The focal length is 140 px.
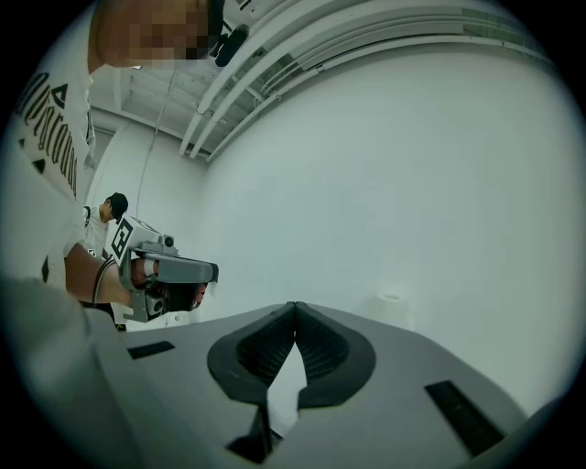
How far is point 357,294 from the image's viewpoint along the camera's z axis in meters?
0.390

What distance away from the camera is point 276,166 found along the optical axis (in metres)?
0.768

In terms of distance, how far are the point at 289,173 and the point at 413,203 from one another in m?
0.560

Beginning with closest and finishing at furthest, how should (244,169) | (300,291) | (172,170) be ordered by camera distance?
(300,291), (244,169), (172,170)

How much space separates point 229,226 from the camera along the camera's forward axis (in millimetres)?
974

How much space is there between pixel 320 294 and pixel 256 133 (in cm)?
133.9

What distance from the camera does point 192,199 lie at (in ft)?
5.744

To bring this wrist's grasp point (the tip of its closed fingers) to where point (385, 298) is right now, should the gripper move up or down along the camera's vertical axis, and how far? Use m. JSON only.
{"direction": "down", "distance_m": 0.138}

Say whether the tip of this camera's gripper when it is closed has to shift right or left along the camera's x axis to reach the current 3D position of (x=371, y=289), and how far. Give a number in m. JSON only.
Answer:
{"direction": "right", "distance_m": 0.237}

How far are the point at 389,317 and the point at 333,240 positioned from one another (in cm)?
30.3

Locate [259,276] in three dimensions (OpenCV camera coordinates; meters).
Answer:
(-0.178, 0.218, 0.667)

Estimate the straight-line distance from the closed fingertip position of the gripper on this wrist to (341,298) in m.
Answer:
0.383

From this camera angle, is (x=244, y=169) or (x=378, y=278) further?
(x=244, y=169)

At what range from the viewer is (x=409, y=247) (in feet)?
1.075

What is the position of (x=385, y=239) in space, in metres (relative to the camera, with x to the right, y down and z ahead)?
(0.275, 0.020, 0.374)

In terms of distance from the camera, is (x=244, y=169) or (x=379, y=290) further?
(x=244, y=169)

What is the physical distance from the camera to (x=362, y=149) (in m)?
0.465

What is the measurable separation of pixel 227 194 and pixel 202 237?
2.006ft

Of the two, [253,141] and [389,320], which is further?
[253,141]

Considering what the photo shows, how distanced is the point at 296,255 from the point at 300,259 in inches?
1.17

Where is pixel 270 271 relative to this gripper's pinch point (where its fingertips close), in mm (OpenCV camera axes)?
(-107, 128, 521)

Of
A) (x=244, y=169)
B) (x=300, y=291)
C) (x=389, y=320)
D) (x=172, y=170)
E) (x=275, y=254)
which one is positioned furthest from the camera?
(x=172, y=170)

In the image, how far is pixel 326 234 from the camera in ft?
1.628

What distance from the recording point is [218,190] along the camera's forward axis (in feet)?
4.308

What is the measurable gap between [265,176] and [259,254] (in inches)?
18.77

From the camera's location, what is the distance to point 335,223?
0.484m

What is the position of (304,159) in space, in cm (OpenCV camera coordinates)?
(4.7, -36.3, 63.8)
